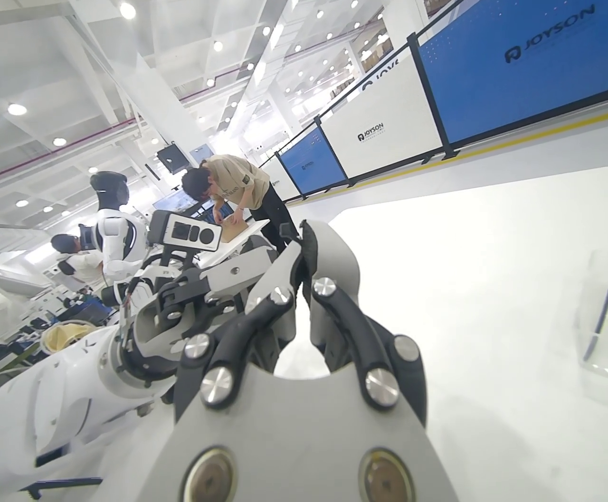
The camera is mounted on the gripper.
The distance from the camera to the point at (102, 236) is 1.21 m.
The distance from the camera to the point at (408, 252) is 0.39 m.
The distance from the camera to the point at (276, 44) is 4.77 m.
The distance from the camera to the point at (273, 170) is 4.08 m.
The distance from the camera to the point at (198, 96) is 5.15 m.
